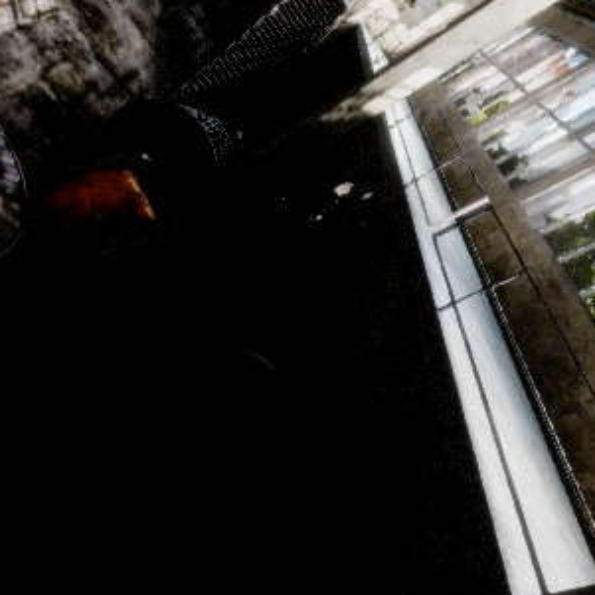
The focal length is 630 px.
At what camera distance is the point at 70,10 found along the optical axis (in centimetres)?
1183

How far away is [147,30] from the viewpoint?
50.3 ft

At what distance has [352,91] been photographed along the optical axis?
10.0 meters

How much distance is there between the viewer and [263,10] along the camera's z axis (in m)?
19.8

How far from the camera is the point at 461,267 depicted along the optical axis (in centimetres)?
853

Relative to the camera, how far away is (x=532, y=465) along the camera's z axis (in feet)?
18.1

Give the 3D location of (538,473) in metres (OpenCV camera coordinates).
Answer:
(1.82, 1.40, 5.57)

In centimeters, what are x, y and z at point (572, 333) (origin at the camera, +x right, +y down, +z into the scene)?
(300, 41, 811)

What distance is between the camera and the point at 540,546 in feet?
13.7

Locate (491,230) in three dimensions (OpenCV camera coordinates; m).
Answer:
(2.90, -1.07, 10.94)

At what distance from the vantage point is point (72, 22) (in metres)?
11.7

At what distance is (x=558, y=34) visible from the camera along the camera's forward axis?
16540 mm
